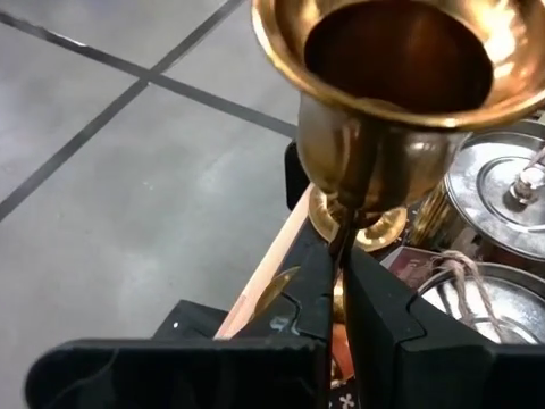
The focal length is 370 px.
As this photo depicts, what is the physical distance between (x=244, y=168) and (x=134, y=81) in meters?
0.841

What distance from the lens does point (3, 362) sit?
4.008ft

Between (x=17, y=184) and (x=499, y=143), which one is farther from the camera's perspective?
(x=17, y=184)

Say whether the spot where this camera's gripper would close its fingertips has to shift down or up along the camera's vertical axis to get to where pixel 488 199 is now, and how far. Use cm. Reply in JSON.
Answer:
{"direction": "up", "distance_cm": 2.2}

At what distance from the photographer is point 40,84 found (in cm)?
198.4

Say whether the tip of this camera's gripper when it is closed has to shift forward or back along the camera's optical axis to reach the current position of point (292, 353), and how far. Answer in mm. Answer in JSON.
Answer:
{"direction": "back", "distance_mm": 73}

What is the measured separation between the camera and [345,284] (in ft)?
0.291

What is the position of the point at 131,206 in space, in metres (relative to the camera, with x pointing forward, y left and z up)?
(1.515, 0.559, -0.007)

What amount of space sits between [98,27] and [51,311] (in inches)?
67.07

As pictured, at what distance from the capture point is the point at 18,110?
188.4 centimetres

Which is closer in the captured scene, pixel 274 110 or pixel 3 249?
pixel 3 249

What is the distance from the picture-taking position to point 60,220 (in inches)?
59.07

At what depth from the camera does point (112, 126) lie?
1771 millimetres

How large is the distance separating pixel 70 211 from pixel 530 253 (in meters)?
1.652

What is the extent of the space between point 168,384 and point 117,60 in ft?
7.600

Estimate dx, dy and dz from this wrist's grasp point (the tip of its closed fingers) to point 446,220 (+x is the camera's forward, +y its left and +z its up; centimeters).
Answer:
(4.6, -5.6, 1.3)

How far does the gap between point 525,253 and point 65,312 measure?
4.749 feet

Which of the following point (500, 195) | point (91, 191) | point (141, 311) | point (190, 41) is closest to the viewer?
point (500, 195)

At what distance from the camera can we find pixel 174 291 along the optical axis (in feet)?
4.270

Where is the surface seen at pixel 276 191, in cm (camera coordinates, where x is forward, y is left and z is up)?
(150.4, -2.0, 5.3)

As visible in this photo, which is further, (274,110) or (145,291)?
(274,110)

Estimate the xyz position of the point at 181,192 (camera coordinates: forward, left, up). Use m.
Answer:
(1.533, 0.367, 0.048)

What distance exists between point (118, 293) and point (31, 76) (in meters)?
1.410

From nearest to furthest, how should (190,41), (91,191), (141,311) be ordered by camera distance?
(141,311) < (91,191) < (190,41)

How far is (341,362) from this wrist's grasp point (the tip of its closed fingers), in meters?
0.105

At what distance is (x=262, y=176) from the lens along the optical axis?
5.083ft

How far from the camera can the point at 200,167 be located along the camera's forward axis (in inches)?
62.93
